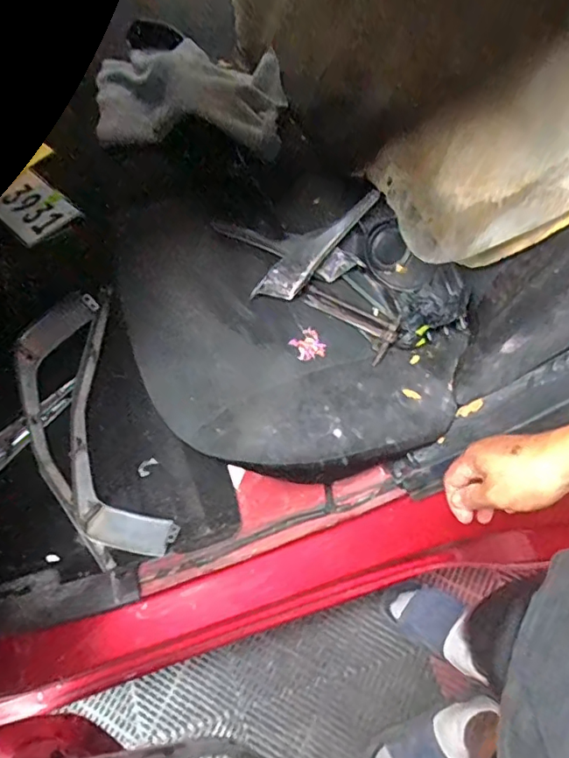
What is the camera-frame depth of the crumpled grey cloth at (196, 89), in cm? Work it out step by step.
Edges: (96, 86), (287, 104)
Real size across the view ≈ 29.8 cm
Size in pixels = √((287 − 96)² + (104 − 86)²) = 192 px
Focal length ≈ 550 px
Depth = focal length × real size / size in pixels = 550 × 29.8 / 192 = 85.4 cm
